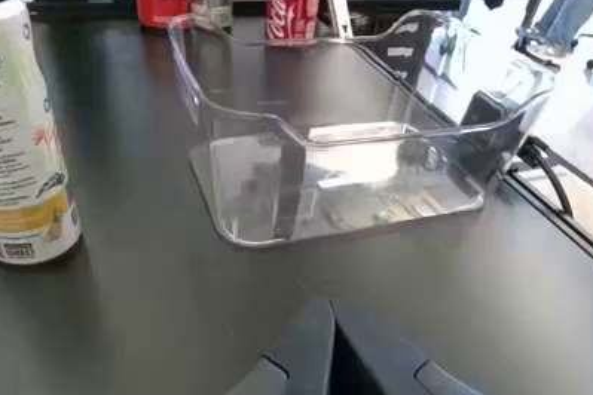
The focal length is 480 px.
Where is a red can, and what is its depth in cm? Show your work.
Pixel: (292, 3)
Edge pixels: (268, 3), (317, 3)
Size in pixels = 317 − 268 = 49 px
True size ≈ 6.1 cm
Distance = focal length × true size ÷ size in pixels = 480 × 6.1 ÷ 49 = 59.8 cm
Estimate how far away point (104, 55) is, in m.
0.536
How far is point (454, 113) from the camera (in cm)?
48.1
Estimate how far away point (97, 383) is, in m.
0.249
